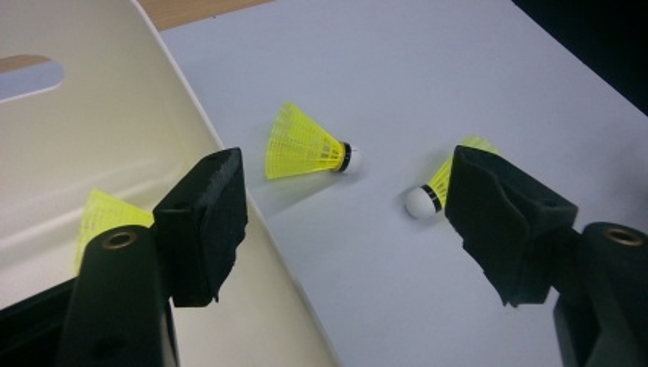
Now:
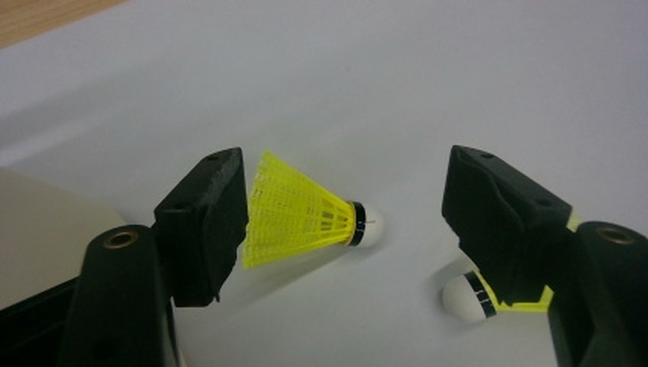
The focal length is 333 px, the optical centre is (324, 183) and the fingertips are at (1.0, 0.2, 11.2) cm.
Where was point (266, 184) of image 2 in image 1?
[285, 124]
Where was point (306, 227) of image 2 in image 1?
[311, 155]
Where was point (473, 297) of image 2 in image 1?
[426, 195]
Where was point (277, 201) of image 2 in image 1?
[292, 136]
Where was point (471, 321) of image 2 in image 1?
[426, 217]
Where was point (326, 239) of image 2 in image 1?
[323, 165]
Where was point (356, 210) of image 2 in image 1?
[345, 147]
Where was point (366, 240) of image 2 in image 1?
[351, 167]
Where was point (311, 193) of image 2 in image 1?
[316, 133]
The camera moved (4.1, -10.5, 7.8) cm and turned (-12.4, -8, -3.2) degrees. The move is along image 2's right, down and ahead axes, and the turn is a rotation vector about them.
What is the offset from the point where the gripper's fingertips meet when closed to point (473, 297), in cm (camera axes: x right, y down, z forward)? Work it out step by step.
Match in image 1: (426, 195)
Lens distortion: small
Without the rotation = (426, 195) rotated by (12.4, 8, 3.2) degrees = (483, 128)
Parallax in y = 128 − 297 = -169 px
Pixels from centre = 128 − 183 = -55 px
Depth = (focal length × move down − pixels from centre × move ahead) / parallax = (333 × (-10.5) − (-55) × 7.8) / (-169) = (-3496.5 − (-429)) / (-169) = -3067.5 / (-169) = 18.2 cm
Right of the camera = (x − centre x) × depth / focal length = (473 − 324) × 18.2 / 333 = 8.1 cm
Down from the camera = (y − centre y) × depth / focal length = (297 − 183) × 18.2 / 333 = 6.2 cm
From the fingertips = (right, down, depth) − fingertips = (8.1, 6.2, 18.2) − (1.0, 0.2, 11.2) = (7.1, 6.0, 7.0) cm
Between the fingers? no
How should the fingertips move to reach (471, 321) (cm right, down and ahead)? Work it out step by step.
Match in image 1: (426, 217)
Lens distortion: small
Without the rotation = (426, 217) rotated by (12.4, 8, 3.2) degrees = (479, 152)
Parallax in y = 152 − 321 = -169 px
Pixels from centre = 152 − 183 = -31 px
Depth = (focal length × move down − pixels from centre × move ahead) / parallax = (333 × (-10.5) − (-31) × 7.8) / (-169) = (-3496.5 − (-241.8)) / (-169) = -3254.7 / (-169) = 19.3 cm
Right of the camera = (x − centre x) × depth / focal length = (471 − 324) × 19.3 / 333 = 8.5 cm
Down from the camera = (y − centre y) × depth / focal length = (321 − 183) × 19.3 / 333 = 8.0 cm
From the fingertips = (right, down, depth) − fingertips = (8.5, 8.0, 19.3) − (1.0, 0.2, 11.2) = (7.5, 7.8, 8.1) cm
Between the fingers? no
